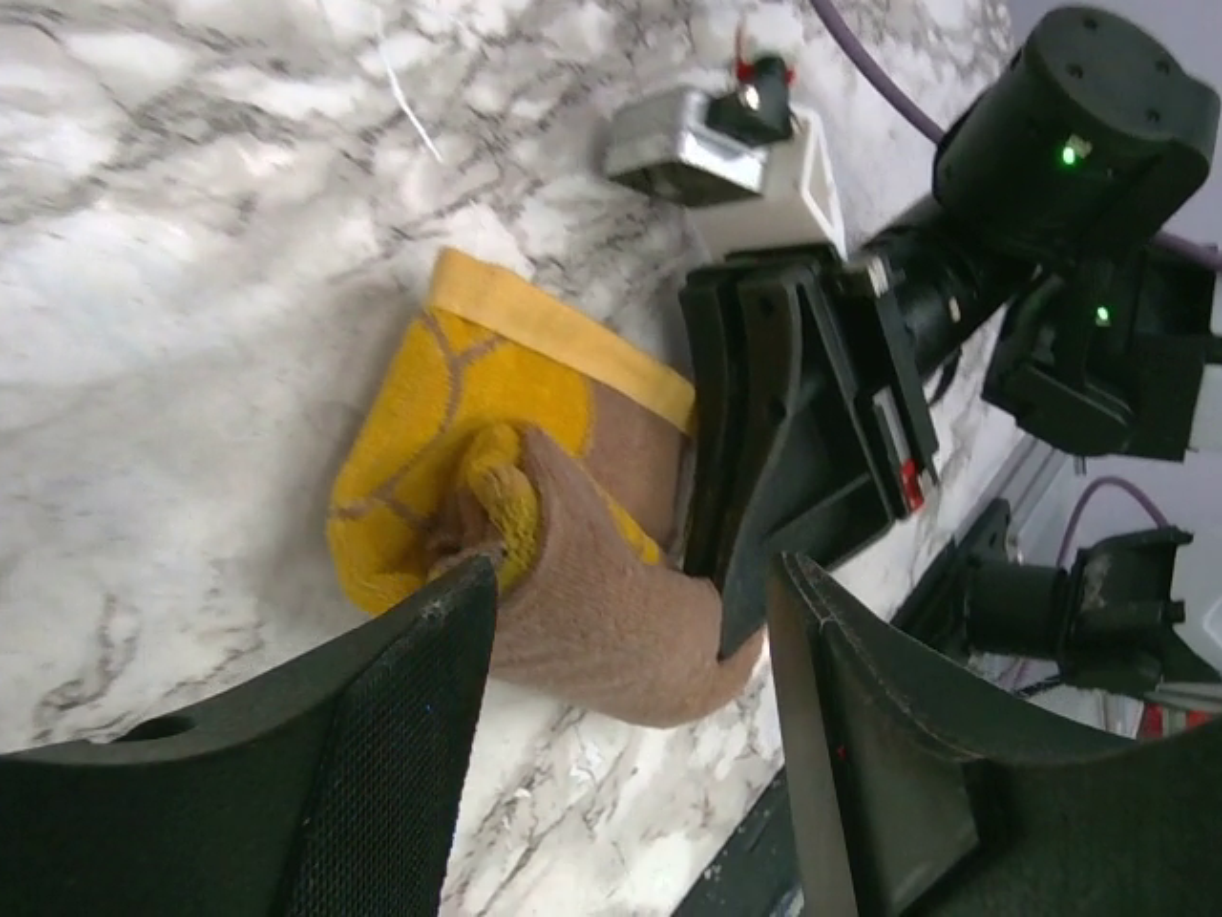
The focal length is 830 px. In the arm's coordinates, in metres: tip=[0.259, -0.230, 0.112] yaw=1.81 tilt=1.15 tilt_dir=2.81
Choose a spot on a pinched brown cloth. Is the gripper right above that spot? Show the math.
Pinched brown cloth: pixel (518, 447)
Where the gripper would land: (375, 545)
Gap right in the picture ≈ 0.028 m
Gap up in the picture ≈ 0.024 m
Picture right, in the arm's axes = (cos(yaw), sin(yaw)) = (cos(1.81), sin(1.81)) = (-0.237, 0.972)
Picture up, in the arm's axes = (-sin(yaw), cos(yaw)) = (-0.972, -0.237)
Move = gap right × picture right + gap up × picture up = 0.028 × (-0.237, 0.972) + 0.024 × (-0.972, -0.237) = (-0.030, 0.022) m
Target = tip + move = (0.259, -0.230) + (-0.030, 0.022) = (0.229, -0.208) m
Distance to move = √((-0.030)² + 0.022²) = 0.037 m
Lined up (within 0.02 m)? 0.037 ≥ 0.02, so no
